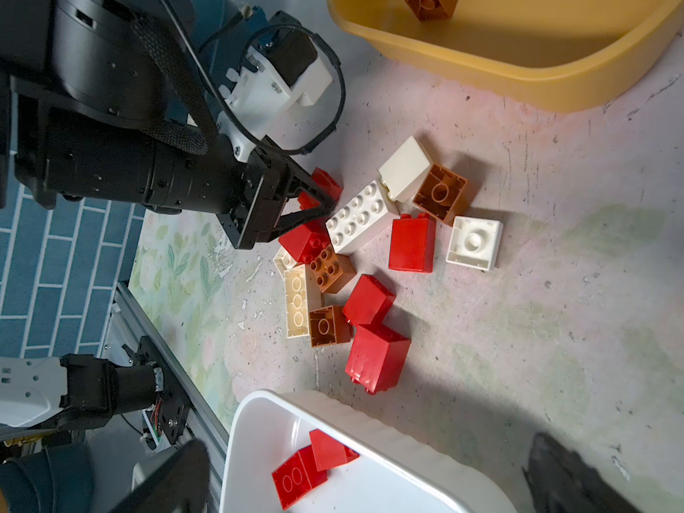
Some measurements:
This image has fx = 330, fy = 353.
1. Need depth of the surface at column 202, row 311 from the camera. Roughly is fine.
~48 cm
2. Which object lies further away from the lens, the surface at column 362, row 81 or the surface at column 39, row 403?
the surface at column 39, row 403
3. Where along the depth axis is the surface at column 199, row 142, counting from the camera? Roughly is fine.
~21 cm
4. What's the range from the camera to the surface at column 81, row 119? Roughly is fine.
~18 cm
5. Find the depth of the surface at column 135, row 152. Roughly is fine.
~20 cm
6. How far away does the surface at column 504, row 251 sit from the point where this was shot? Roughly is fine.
~22 cm
